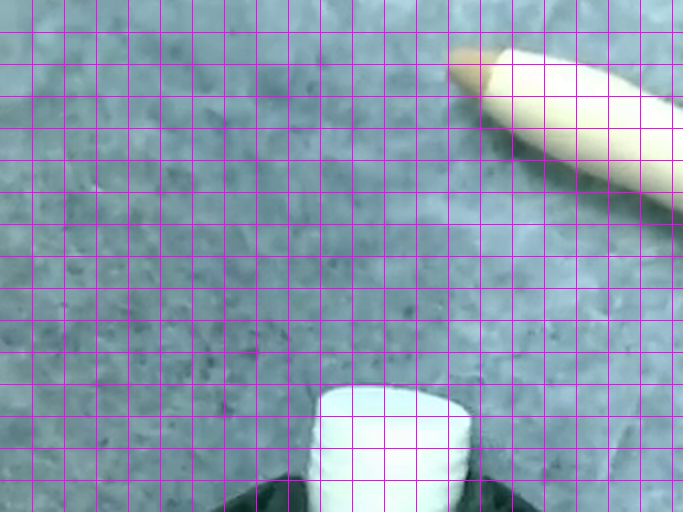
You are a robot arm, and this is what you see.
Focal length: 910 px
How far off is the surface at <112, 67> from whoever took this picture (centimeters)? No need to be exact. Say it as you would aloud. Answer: Thirteen centimetres.
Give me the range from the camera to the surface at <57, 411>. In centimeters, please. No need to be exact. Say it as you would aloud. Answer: Fourteen centimetres.
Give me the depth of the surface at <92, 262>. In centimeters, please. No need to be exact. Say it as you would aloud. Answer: Thirteen centimetres.
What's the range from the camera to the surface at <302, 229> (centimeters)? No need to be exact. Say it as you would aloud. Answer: Twelve centimetres.
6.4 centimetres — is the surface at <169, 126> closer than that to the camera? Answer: No.
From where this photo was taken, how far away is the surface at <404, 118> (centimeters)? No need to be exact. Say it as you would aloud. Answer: Twelve centimetres.
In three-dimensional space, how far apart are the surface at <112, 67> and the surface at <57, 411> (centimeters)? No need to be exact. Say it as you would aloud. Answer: Five centimetres.
